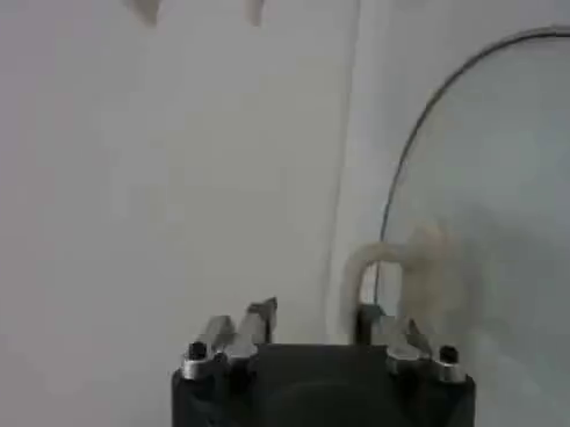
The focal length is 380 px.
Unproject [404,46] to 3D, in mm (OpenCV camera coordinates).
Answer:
(106, -148, 336)

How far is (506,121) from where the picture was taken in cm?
19.4

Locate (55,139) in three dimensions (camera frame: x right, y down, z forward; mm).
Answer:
(-321, -103, 540)

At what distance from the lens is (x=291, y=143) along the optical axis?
1.825 feet

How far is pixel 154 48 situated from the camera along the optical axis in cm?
50.7

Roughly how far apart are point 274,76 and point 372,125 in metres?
0.17

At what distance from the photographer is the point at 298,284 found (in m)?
0.63

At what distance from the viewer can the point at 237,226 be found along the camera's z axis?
0.59m

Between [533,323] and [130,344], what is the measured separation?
63.2cm

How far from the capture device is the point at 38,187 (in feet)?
1.84

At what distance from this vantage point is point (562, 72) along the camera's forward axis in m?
0.16

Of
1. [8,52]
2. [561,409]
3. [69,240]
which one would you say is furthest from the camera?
[69,240]

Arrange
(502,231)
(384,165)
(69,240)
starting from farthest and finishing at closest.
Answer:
(69,240) → (384,165) → (502,231)

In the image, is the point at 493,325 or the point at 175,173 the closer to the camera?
the point at 493,325

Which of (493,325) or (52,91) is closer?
(493,325)

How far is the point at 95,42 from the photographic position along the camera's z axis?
501 millimetres

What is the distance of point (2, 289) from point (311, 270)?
0.49 meters

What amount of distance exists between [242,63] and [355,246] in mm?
288

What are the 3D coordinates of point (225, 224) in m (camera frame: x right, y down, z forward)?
(-0.090, 0.017, 0.592)

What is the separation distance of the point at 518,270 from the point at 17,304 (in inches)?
27.81

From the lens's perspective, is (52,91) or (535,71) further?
(52,91)

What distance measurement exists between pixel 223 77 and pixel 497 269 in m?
0.43

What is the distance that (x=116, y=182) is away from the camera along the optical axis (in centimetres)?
56.4
